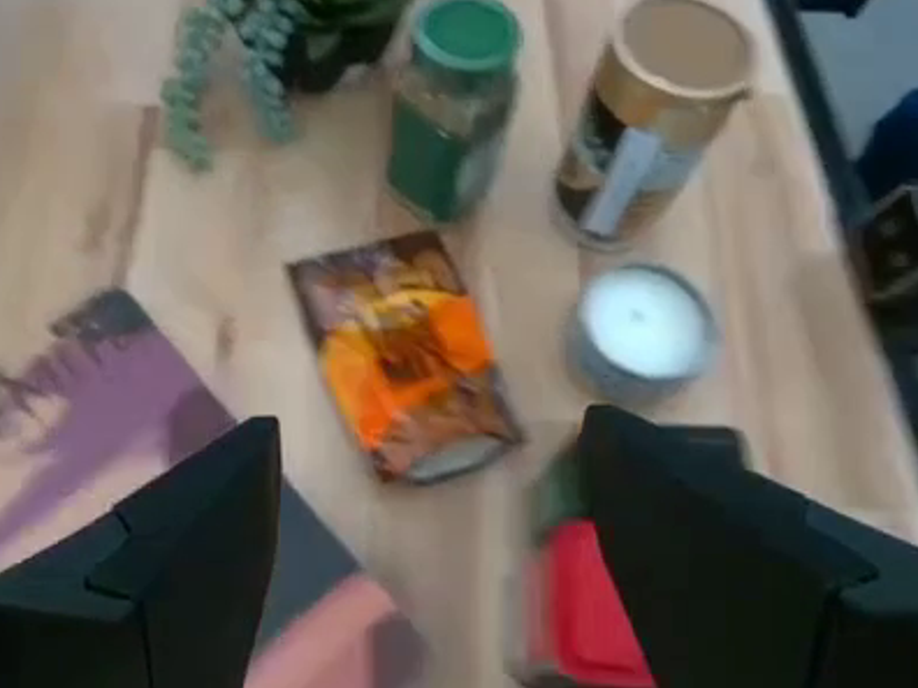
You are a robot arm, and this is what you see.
If the image is turned a quarter turn counterclockwise, does the tan-topped jar at (x=650, y=110) end up lower or higher than the orange packet at (x=404, y=355)? Answer in JSON.
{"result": "higher"}
Suppose you tipped the photo onto its side so its top edge faced right. Which of the orange packet at (x=404, y=355) or the green-topped jar at (x=453, y=103) would sit nearer the right edge? Answer in JSON.
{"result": "the green-topped jar"}
Suppose a gust pushed the tan-topped jar at (x=650, y=110) leftward in the camera's view. Would that bring it nearer to the orange packet at (x=404, y=355) side to side? Answer in JSON.
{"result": "yes"}
Scanning the photo from its left edge to its right, does the centre come after or before the white-topped tin at (x=643, y=330)? Answer in JSON.
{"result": "before"}
